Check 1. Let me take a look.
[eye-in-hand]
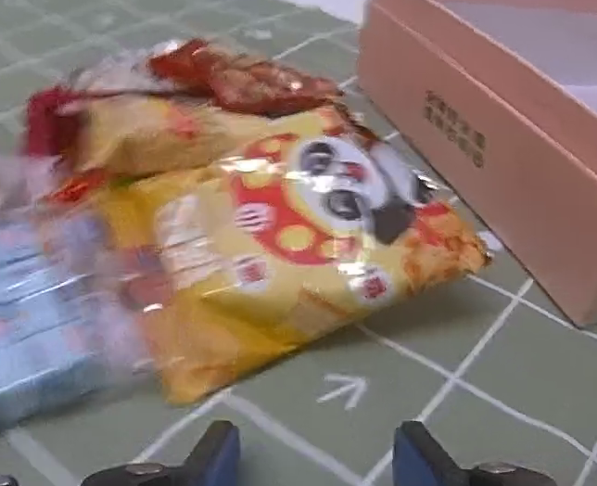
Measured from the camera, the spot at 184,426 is 7 inches away.
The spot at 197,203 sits 8 inches from the camera.
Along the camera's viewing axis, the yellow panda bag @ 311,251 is 8 inches out.
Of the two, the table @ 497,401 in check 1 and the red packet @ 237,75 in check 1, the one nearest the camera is the table.
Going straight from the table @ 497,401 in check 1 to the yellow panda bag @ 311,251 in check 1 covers 3 inches.
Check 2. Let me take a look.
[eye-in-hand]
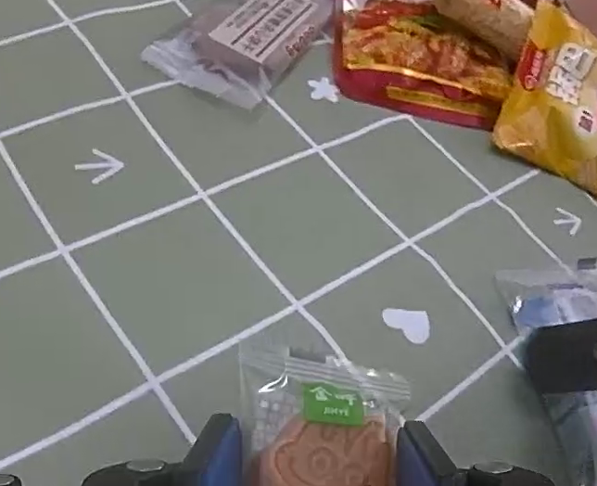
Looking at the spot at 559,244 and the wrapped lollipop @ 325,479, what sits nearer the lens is the wrapped lollipop @ 325,479.
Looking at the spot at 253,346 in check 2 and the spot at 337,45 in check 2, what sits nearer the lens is the spot at 253,346 in check 2.
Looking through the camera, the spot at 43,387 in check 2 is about 6 inches away.
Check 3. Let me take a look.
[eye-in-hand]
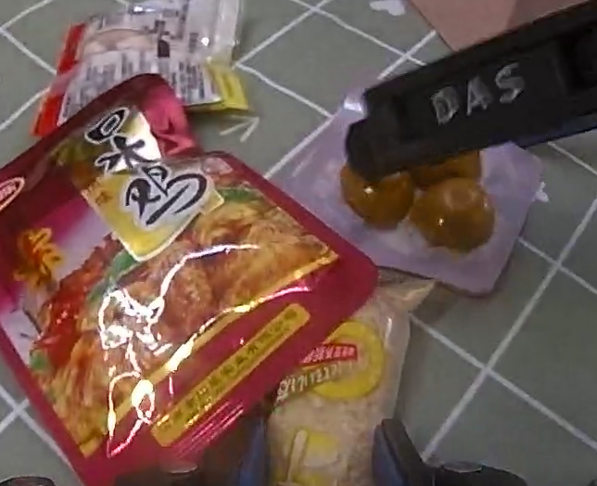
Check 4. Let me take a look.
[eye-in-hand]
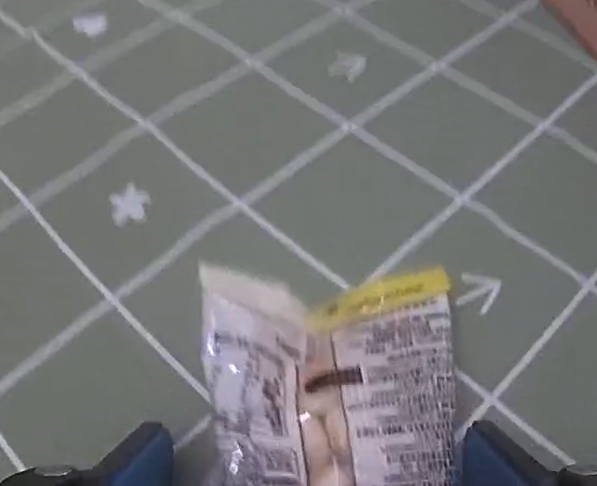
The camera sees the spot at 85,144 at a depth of 9 inches.
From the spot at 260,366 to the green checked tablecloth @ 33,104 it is 6 inches.
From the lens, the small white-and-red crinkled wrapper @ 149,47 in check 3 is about 10 inches away.
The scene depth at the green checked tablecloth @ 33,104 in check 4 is 10 inches.
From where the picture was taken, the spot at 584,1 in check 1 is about 15 inches away.
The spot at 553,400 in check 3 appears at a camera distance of 8 inches.
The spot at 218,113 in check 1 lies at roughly 10 inches from the camera.
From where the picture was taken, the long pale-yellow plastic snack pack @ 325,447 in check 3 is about 6 inches away.
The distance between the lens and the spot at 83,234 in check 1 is 8 inches.
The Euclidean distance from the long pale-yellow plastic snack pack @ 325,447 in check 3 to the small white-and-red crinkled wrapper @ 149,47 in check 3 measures 7 inches.
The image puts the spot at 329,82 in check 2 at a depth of 11 inches.
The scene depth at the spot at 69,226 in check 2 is 8 inches.
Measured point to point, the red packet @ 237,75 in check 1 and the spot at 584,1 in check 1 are 9 inches apart.
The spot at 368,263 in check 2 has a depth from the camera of 9 inches.
